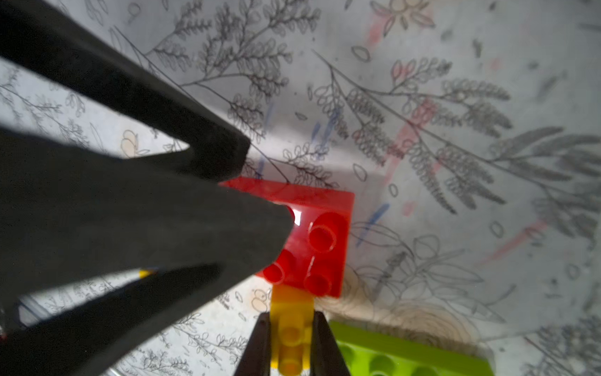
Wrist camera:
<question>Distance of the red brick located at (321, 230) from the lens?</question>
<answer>The image puts the red brick located at (321, 230) at a depth of 77 millimetres.</answer>
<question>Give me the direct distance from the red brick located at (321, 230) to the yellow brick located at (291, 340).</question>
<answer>The distance of the red brick located at (321, 230) from the yellow brick located at (291, 340) is about 37 millimetres.</answer>
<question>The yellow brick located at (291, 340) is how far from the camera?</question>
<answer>The yellow brick located at (291, 340) is at a depth of 80 millimetres.</answer>
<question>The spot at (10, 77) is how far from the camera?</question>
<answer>From the lens, the spot at (10, 77) is about 127 millimetres away.</answer>
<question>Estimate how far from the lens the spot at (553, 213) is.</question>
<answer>In camera coordinates, the spot at (553, 213) has a depth of 76 millimetres.</answer>
